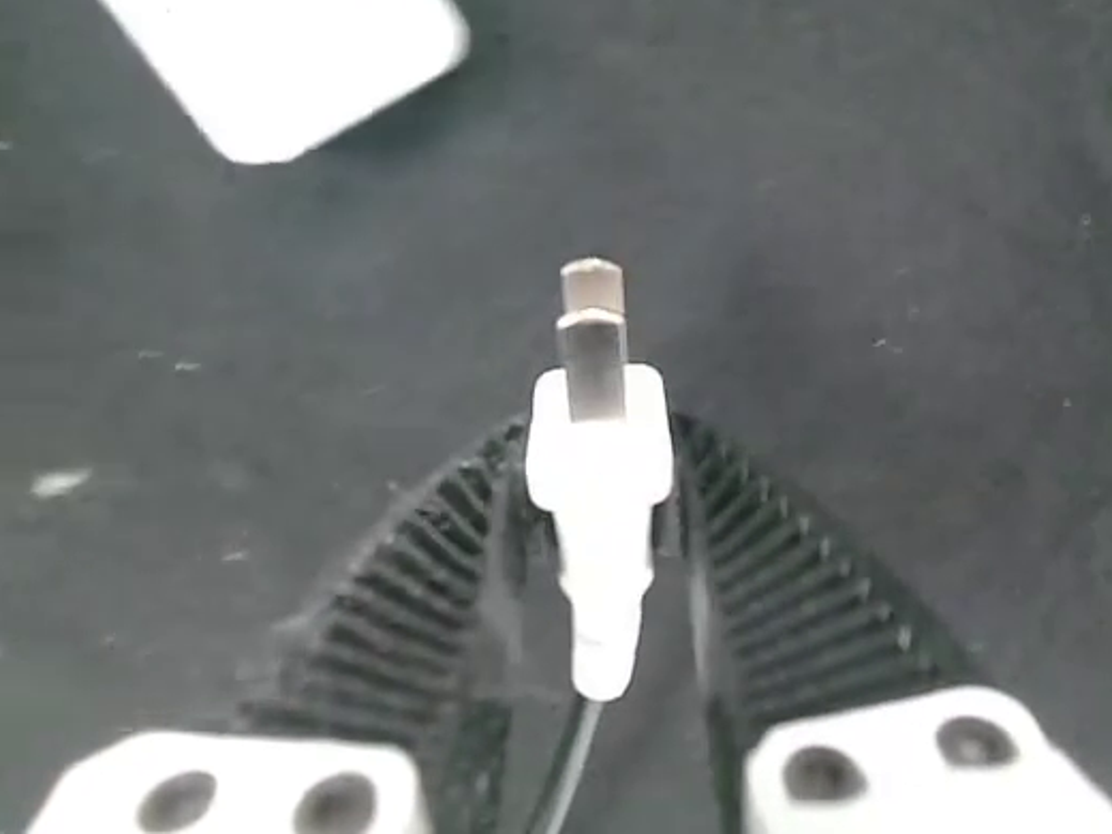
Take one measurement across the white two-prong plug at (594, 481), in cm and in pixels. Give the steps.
Physical span ≈ 1.7 cm
Opposite edges: (527, 481), (672, 481)
Apparent span = 672 − 527 = 145 px
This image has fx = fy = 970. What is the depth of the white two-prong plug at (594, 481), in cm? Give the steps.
Distance = focal length × physical span / apparent span = 970 × 1.7 / 145 = 11.4 cm
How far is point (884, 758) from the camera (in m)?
0.07
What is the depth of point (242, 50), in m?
0.11
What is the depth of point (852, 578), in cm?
9.6
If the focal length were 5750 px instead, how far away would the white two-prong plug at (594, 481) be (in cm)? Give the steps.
Distance = focal length × physical span / apparent span = 5750 × 1.7 / 145 = 67.4 cm
